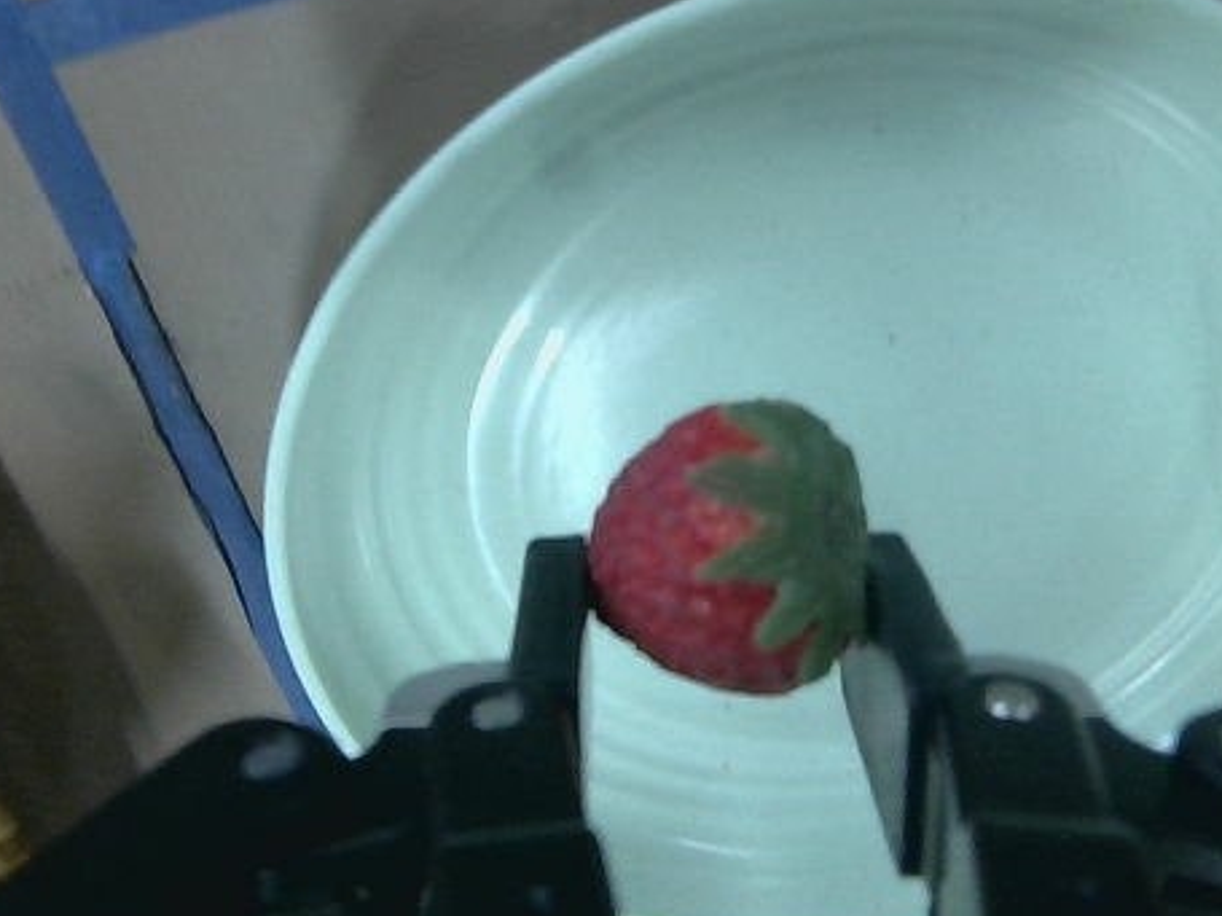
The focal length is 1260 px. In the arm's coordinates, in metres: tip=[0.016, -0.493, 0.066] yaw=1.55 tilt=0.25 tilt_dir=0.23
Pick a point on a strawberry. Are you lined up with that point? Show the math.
Strawberry: at (726, 554)
Where the gripper would land: (682, 375)
Offset right in the image: about -0.001 m
Offset up in the image: about 0.024 m, ignoring height (the point only appears below the landing spot because of the viewpoint)
Image right, in the arm's axes = (cos(yaw), sin(yaw)) = (cos(1.55), sin(1.55)) = (0.021, 1.000)
Image up, in the arm's axes = (-sin(yaw), cos(yaw)) = (-1.000, 0.021)
Move = offset right * image right + offset up * image up = -0.001 * (0.021, 1.000) + 0.024 * (-1.000, 0.021) = (-0.024, 0.000) m
Goal = tip + move = (0.016, -0.493) + (-0.024, 0.000) = (-0.008, -0.493) m
Length of the move = sqrt((-0.024)^2 + 0.000^2) = 0.024 m
Lined up (within 0.02 m)? 0.024 >= 0.02, so no
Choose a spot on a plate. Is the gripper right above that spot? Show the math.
Plate: at (1107, 272)
Where the gripper would land: (682, 375)
Offset right in the image: about 0.072 m
Offset up in the image: about 0.015 m
Image right, in the arm's axes = (cos(yaw), sin(yaw)) = (cos(1.55), sin(1.55)) = (0.021, 1.000)
Image up, in the arm's axes = (-sin(yaw), cos(yaw)) = (-1.000, 0.021)
Move = offset right * image right + offset up * image up = 0.072 * (0.021, 1.000) + 0.015 * (-1.000, 0.021) = (-0.013, 0.072) m
Goal = tip + move = (0.016, -0.493) + (-0.013, 0.072) = (0.003, -0.421) m
Length of the move = sqrt((-0.013)^2 + 0.072^2) = 0.073 m
Lined up (within 0.02 m)? 0.073 >= 0.02, so no
